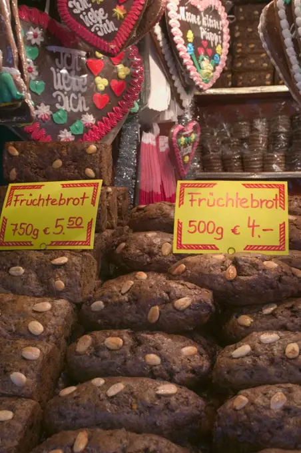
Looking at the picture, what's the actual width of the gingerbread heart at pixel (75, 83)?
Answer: 23.1 centimetres
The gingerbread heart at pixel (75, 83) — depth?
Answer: 115.0 centimetres
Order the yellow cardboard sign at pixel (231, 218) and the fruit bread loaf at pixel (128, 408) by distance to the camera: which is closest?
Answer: The fruit bread loaf
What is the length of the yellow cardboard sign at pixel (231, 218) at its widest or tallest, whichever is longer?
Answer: 14.8 centimetres
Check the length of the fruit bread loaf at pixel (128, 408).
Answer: 17.5 centimetres
